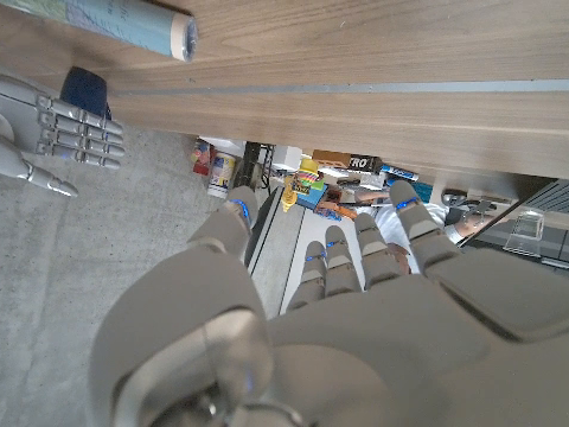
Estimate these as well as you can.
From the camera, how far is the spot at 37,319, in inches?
32.6 in
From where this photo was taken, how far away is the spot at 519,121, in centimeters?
32.3 cm
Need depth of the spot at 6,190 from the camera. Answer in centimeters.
72.0 cm
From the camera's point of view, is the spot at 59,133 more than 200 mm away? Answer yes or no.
yes
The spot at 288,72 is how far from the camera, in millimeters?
347 mm
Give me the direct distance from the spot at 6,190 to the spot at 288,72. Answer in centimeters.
90.5 cm
